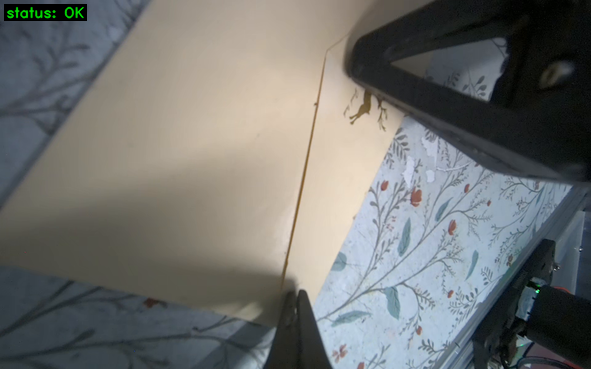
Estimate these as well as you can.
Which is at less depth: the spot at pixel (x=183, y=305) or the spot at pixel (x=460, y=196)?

The spot at pixel (x=183, y=305).

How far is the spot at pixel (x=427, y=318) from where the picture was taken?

16.2 cm from the camera.

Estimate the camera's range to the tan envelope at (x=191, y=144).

The depth is 7.0 cm.

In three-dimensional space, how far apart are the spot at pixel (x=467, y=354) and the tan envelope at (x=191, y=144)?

~30.6 cm

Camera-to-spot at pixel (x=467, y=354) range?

Roughly 21.0 cm.

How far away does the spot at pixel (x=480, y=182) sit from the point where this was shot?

The camera is 17.5 cm from the spot at pixel (x=480, y=182).

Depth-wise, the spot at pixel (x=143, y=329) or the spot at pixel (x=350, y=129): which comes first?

I'd say the spot at pixel (x=143, y=329).

